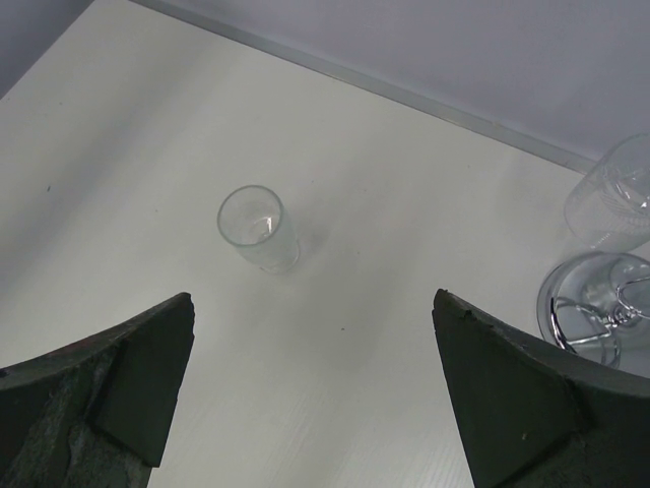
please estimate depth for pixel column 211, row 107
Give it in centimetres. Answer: 58.9cm
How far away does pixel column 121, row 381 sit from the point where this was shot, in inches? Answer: 3.6in
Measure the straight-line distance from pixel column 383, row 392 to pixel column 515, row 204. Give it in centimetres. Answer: 27.2cm
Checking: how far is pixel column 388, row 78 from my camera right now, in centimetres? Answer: 57.1cm
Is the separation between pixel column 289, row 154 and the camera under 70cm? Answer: yes
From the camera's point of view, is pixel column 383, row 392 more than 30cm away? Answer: yes
